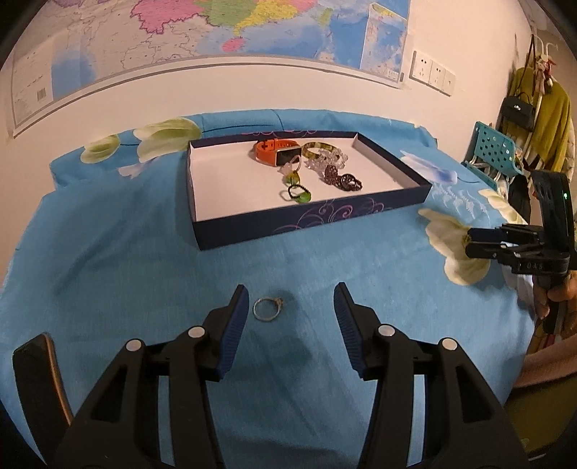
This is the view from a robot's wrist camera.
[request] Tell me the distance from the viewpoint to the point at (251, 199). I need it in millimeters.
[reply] Approximately 231 mm.
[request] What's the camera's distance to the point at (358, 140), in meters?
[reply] That's 0.373 m.
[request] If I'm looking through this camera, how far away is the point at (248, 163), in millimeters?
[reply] That's 287 mm.
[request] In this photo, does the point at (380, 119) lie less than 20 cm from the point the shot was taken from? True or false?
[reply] False.
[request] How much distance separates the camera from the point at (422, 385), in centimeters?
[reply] Around 10.6 cm.
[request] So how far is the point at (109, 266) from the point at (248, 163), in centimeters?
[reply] The distance is about 21.4 cm.
